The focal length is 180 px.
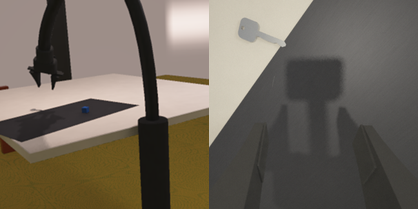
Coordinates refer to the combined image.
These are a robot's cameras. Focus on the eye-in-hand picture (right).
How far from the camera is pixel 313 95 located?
19.0 cm

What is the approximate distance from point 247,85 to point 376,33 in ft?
0.47

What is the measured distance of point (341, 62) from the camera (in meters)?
0.18

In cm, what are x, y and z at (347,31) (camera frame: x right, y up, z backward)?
(3.1, 6.8, -17.1)

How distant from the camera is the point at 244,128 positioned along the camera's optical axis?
212mm

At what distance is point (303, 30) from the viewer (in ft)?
0.58

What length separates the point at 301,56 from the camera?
0.597 feet

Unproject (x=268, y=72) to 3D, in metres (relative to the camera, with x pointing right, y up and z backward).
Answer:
(-0.050, 0.036, -0.190)

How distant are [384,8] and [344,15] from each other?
0.03m

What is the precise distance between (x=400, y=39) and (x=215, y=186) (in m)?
0.18

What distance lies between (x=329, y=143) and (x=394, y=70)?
0.10 metres

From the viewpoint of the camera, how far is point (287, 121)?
202mm

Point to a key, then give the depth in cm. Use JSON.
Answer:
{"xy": [254, 32], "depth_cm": 17.9}

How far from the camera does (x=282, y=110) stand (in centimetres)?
19.9

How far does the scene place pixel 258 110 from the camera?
8.01 inches
